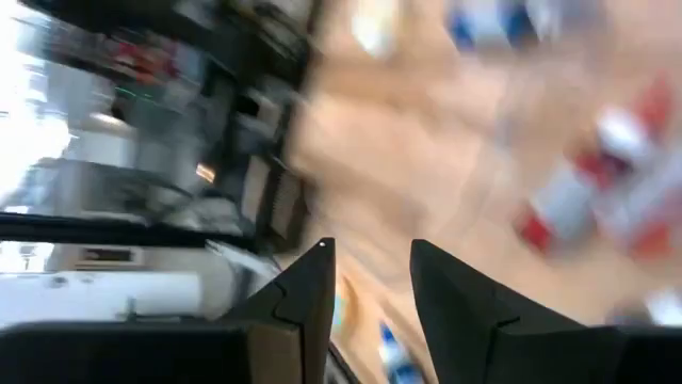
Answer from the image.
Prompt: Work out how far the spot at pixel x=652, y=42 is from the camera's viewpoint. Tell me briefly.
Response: I'd say 22.4 centimetres.

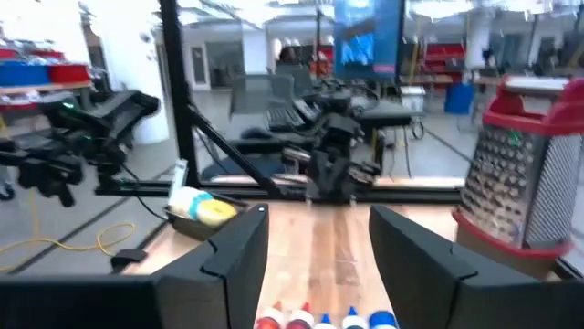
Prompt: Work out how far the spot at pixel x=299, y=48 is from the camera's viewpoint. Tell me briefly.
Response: I'd say 494.0 centimetres.

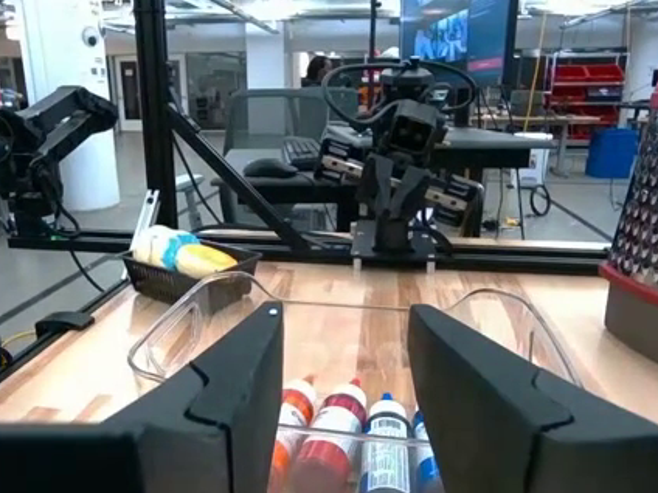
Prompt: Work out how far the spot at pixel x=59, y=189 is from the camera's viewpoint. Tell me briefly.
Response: I'd say 82.6 centimetres.

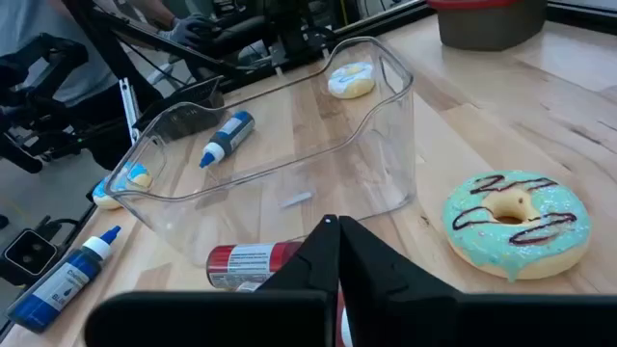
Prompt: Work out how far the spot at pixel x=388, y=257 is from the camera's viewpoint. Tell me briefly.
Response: I'd say 7.3 centimetres.

